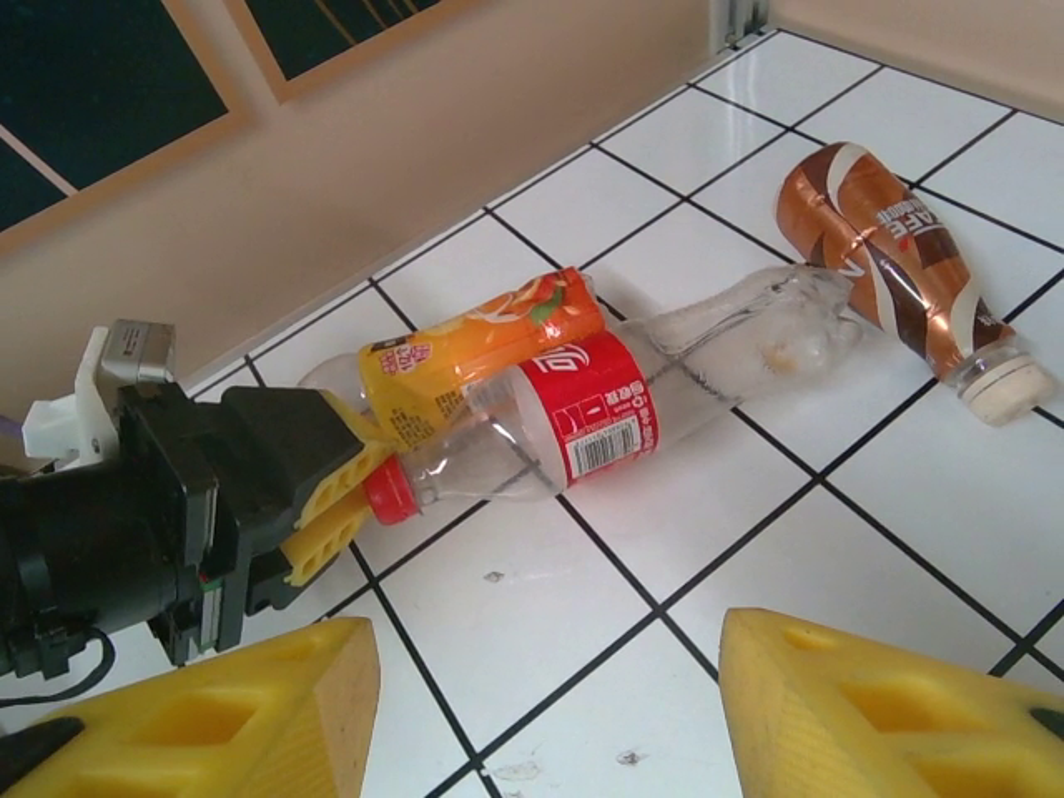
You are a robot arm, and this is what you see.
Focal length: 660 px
Query: If some code reports x(the brown bottle @ [852, 216]) < x(the red label @ [589, 383]) for this photo, which way across the image, left or right, does its x-axis run?
A) right
B) left
Result: B
Query: On the horizontal interval spanning the centers of the brown bottle @ [852, 216] and the red label @ [589, 383], which end, left or right, is the brown bottle @ [852, 216] at?
A) left
B) right
Result: B
